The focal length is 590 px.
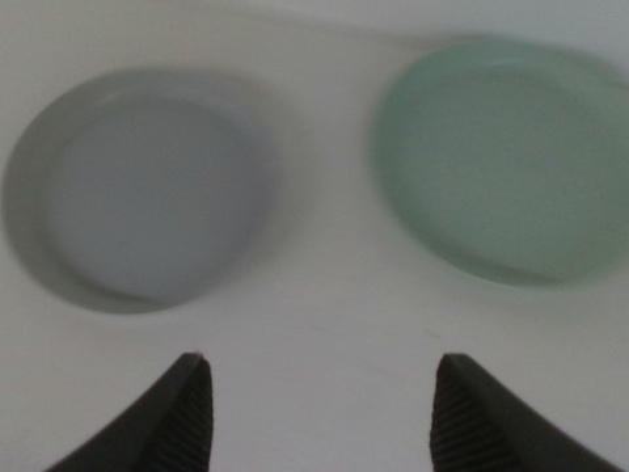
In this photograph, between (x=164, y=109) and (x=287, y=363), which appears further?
(x=164, y=109)

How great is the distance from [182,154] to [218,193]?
0.042 meters

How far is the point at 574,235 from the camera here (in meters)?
0.382

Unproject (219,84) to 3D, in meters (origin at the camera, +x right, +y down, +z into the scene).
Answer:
(-0.071, -0.113, 0.441)

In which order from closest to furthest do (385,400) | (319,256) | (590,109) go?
1. (385,400)
2. (319,256)
3. (590,109)

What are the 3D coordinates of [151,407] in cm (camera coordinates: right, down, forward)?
(-2.5, 2.6, 9.0)

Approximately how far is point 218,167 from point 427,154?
0.475 ft

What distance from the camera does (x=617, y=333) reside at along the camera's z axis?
35.7 cm

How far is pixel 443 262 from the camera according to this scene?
0.377 m

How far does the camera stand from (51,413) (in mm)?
343

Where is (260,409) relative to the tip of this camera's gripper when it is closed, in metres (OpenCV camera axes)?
(-0.033, 0.069, 0.225)

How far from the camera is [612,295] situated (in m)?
0.367

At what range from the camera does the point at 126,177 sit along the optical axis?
0.410 meters

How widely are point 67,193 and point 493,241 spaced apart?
0.946ft

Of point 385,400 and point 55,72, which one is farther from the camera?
point 55,72

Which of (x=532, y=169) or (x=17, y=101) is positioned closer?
(x=532, y=169)

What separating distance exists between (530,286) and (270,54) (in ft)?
0.818

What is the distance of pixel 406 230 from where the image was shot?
38.6 cm

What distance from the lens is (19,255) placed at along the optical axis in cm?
38.7

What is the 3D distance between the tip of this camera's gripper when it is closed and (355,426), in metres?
0.234

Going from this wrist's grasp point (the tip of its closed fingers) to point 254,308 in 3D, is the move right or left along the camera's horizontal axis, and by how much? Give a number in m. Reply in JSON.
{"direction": "left", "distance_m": 0.039}

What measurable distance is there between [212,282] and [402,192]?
13.9 centimetres

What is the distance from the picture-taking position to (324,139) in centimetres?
41.7

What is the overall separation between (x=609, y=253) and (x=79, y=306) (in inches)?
13.14

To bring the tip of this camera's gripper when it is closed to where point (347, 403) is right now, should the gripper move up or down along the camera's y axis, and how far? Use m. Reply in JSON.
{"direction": "down", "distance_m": 0.064}

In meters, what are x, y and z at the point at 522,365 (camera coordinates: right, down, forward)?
(0.120, 0.075, 0.351)

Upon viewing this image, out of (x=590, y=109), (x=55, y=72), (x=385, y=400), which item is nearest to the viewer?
(x=385, y=400)
